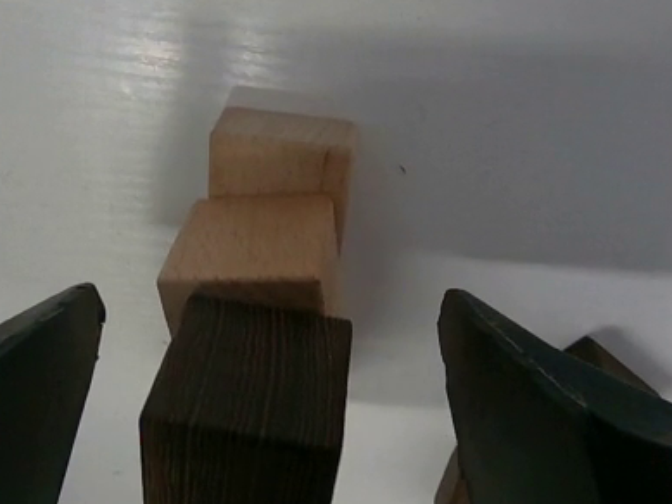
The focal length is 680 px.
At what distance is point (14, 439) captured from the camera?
10.8 cm

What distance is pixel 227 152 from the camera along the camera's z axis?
0.459 feet

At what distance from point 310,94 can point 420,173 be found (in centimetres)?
3.1

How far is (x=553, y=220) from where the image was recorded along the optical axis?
0.521 feet

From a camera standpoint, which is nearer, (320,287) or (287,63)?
(320,287)

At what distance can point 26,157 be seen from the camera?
0.158 meters

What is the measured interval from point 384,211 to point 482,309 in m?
0.039

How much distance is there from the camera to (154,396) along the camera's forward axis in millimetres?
101

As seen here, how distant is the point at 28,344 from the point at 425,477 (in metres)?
0.139

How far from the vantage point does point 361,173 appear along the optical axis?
15.5 centimetres

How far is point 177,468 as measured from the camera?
0.101 metres

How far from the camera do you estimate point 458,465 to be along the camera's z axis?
0.651ft

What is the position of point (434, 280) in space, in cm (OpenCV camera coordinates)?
(2.4, 0.7, 17.1)

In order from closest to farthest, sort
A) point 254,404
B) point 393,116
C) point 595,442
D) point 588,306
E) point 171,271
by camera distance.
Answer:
point 595,442 < point 254,404 < point 171,271 < point 393,116 < point 588,306

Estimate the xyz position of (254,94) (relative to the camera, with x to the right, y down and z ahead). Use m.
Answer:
(-0.018, -0.034, 0.146)

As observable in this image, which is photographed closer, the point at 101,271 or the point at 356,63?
the point at 356,63

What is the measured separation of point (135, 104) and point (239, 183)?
32 millimetres

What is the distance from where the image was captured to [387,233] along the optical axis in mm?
164

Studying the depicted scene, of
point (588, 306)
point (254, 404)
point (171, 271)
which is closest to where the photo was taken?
point (254, 404)

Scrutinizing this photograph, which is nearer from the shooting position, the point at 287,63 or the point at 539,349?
the point at 539,349

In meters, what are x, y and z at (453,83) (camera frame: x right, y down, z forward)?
(0.024, -0.035, 0.142)

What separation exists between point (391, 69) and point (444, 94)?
13mm

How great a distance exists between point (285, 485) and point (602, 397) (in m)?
0.046
